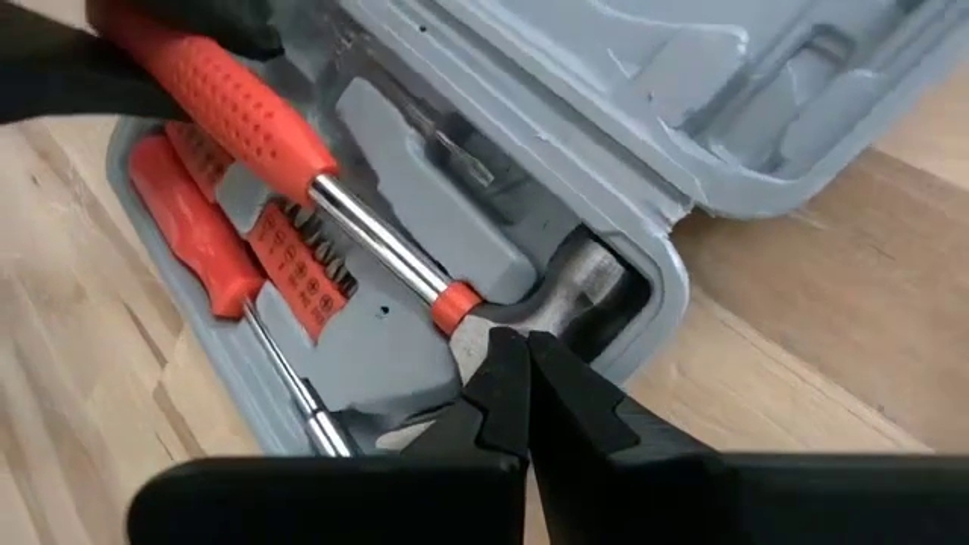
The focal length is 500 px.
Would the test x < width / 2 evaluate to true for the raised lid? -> no
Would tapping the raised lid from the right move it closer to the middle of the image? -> yes
